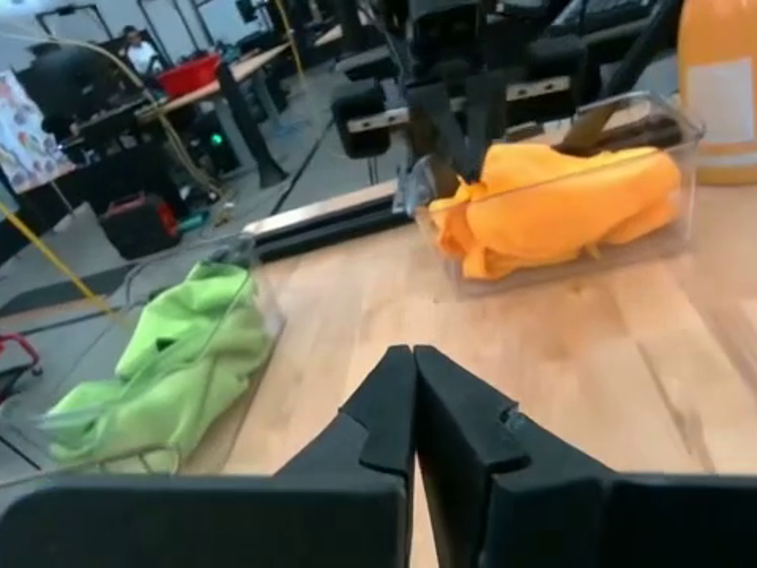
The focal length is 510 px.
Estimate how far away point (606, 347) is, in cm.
38.4
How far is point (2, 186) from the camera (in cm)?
571.3
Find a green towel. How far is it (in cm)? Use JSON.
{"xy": [201, 341], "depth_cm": 47.9}
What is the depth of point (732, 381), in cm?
32.1
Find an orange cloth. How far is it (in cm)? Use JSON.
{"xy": [587, 202], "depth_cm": 42.6}
